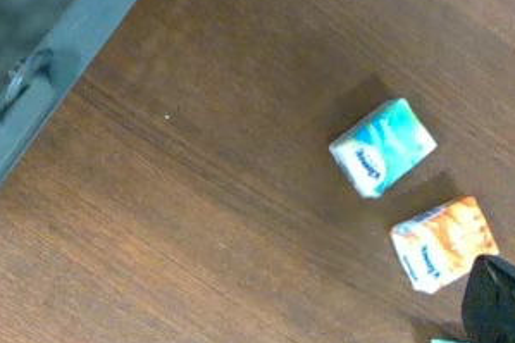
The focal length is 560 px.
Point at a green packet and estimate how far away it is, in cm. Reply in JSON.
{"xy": [388, 142], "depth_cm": 46.2}
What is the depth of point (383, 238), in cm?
47.9
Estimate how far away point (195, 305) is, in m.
0.442
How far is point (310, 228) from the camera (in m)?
0.469
